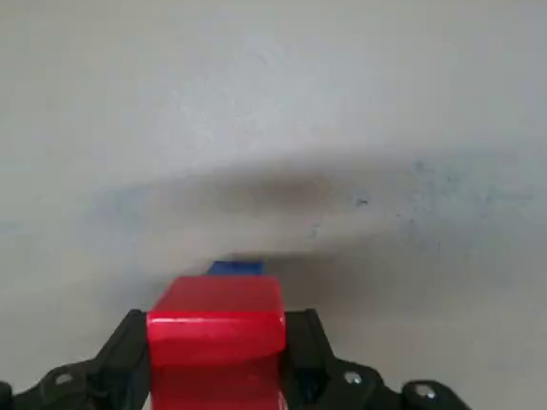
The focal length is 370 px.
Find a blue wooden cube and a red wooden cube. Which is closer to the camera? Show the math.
Blue wooden cube: at (234, 267), depth ≈ 22.1 cm
Red wooden cube: at (217, 341), depth ≈ 12.1 cm
Compare the depths: 12.1 < 22.1
Closer: red wooden cube
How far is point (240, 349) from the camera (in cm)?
12.1
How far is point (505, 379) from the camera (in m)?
0.232
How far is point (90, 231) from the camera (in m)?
0.237
